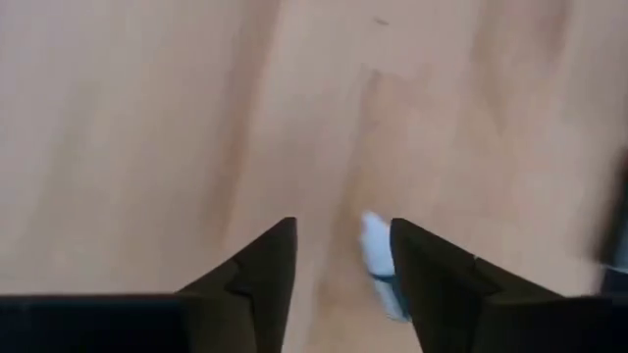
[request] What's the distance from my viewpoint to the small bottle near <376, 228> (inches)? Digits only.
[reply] 5.9
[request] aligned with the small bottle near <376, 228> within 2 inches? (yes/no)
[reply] Yes
